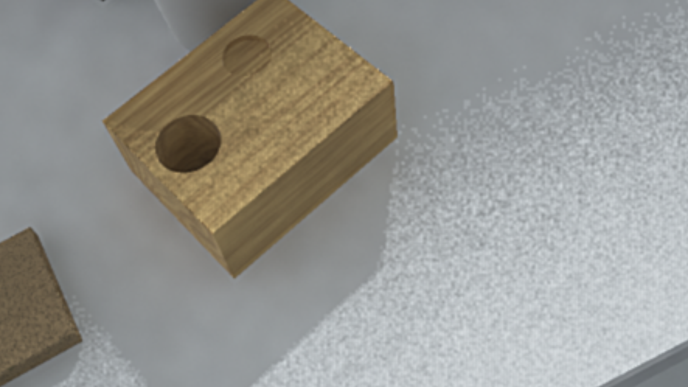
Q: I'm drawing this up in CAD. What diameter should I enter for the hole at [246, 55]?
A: 0.9 in
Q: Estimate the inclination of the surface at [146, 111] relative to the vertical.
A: 90°
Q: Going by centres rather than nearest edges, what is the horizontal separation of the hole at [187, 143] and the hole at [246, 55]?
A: 2.1 in
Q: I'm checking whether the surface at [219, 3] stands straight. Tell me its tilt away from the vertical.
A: 3°
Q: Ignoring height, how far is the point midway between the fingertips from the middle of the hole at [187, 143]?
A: 7.9 in
